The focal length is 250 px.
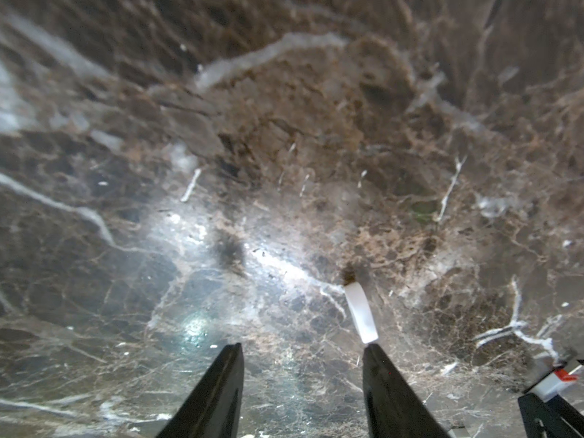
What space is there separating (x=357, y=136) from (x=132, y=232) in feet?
0.27

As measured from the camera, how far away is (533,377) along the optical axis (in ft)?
0.61

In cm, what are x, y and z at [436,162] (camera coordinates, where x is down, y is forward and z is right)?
(-1.9, 8.5, 5.2)

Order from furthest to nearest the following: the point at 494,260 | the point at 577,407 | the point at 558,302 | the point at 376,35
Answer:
the point at 577,407, the point at 558,302, the point at 494,260, the point at 376,35

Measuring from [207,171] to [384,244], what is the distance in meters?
0.07

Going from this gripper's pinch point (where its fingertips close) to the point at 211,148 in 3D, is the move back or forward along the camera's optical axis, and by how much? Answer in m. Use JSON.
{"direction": "back", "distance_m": 0.020}

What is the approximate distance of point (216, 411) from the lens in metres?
0.07

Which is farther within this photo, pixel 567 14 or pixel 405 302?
pixel 405 302

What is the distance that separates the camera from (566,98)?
0.08m

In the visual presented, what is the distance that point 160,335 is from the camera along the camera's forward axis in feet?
0.37

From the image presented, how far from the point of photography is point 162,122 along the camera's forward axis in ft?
0.23

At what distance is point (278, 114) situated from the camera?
72 millimetres

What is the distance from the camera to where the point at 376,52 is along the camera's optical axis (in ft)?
0.22

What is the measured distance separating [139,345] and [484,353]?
0.20 m

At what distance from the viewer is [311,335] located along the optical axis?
127mm

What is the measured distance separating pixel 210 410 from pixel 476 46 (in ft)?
0.39

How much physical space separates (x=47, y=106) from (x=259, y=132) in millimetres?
54

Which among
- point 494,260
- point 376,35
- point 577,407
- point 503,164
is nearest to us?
point 376,35

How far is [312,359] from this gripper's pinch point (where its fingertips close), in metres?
0.05

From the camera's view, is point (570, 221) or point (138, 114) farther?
point (570, 221)

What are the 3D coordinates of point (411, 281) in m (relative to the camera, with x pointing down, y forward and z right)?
(0.028, 0.115, 0.057)

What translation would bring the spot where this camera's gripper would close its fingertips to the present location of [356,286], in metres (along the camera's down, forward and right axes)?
(-0.024, 0.007, 0.024)

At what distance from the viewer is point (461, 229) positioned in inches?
4.01

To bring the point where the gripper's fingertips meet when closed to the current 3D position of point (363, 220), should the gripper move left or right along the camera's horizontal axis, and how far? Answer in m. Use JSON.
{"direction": "right", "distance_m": 0.024}

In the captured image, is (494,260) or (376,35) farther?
(494,260)

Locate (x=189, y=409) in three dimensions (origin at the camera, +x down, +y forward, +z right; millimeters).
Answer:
(47, 65, -26)

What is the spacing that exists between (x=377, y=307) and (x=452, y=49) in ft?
0.33
